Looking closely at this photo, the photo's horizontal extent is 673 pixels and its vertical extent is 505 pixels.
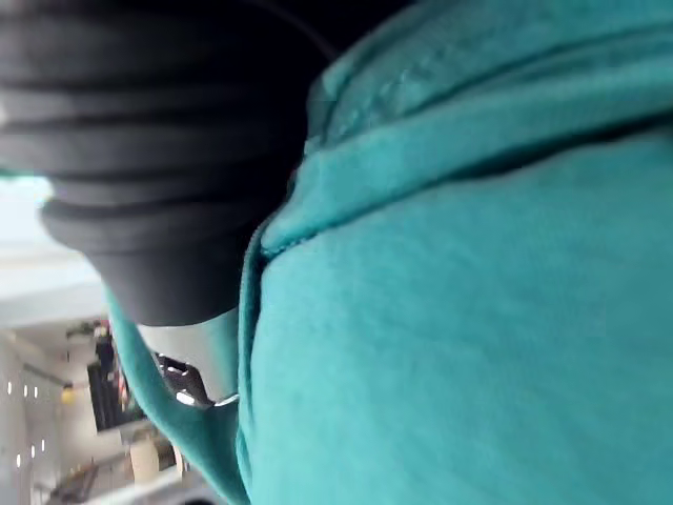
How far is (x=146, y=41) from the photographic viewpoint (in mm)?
61

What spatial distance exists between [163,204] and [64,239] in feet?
0.128

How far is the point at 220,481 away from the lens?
0.272 feet

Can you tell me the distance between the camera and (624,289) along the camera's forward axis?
0.035 meters

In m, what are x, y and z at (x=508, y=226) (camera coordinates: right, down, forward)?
(0.023, -0.005, 0.041)

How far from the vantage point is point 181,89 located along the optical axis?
6.7 cm

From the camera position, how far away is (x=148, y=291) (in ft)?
0.233

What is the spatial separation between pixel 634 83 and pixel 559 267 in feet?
0.076

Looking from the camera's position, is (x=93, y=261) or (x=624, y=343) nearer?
(x=624, y=343)

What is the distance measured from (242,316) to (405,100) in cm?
5.2

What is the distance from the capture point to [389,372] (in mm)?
48

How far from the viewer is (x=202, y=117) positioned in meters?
0.065

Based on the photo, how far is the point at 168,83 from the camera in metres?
0.066

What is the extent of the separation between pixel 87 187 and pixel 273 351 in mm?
58

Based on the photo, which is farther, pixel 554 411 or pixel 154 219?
pixel 154 219

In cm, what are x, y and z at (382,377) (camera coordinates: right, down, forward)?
(0.8, 1.7, 4.8)

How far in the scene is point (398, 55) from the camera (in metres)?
0.051

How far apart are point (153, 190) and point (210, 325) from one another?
0.032 metres

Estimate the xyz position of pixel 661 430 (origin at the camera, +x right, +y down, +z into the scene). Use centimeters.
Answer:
(3.4, 1.7, 3.1)

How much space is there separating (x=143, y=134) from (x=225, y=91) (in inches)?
0.78
